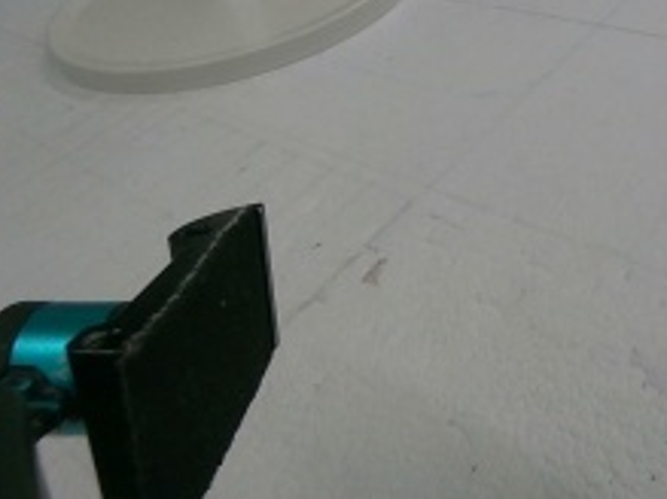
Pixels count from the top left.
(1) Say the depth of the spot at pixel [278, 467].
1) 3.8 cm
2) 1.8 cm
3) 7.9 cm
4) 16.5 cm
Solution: 4
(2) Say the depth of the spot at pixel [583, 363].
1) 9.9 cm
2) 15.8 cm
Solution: 2
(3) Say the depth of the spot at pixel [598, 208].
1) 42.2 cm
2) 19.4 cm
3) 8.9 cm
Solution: 2
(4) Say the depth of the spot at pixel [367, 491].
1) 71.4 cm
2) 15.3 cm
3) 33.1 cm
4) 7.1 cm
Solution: 2
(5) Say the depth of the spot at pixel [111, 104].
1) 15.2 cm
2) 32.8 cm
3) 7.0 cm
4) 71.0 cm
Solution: 2
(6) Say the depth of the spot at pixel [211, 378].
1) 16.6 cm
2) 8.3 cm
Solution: 2
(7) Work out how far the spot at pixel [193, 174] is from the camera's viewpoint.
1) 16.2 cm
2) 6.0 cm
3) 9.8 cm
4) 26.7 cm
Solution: 4
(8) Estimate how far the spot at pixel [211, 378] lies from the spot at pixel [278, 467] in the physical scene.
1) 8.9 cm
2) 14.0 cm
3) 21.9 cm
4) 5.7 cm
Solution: 1
